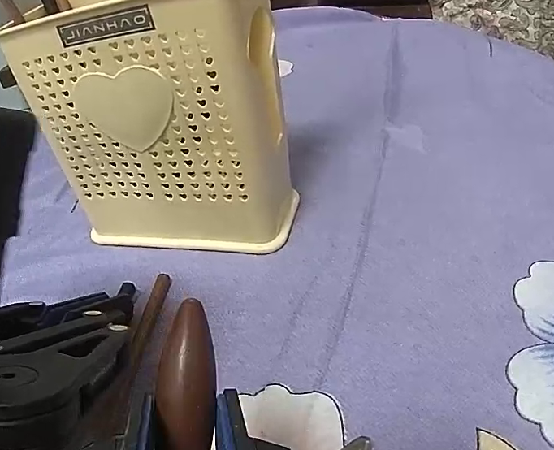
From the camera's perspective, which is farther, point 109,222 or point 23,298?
point 109,222

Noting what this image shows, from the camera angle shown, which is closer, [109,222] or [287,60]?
[109,222]

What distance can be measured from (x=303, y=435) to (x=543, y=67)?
1.444ft

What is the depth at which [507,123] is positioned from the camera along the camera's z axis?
36.6 cm

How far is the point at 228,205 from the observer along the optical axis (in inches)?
10.68

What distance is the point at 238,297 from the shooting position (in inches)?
10.22

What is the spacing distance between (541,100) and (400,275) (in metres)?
0.259

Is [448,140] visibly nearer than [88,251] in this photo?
No

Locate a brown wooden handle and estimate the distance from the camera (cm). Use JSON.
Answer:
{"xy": [183, 389], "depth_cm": 11.2}

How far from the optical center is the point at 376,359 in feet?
0.716

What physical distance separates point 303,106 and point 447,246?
0.671 ft

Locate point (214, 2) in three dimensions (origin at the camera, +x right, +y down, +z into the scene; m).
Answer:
(-0.023, -0.094, 0.195)

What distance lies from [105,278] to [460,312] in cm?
20.1

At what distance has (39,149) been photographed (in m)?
0.441

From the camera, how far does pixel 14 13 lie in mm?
238

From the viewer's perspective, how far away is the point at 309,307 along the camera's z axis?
0.813ft

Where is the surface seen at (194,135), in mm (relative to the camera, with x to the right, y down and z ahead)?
(-40, -45, 246)

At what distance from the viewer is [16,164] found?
12.6 centimetres
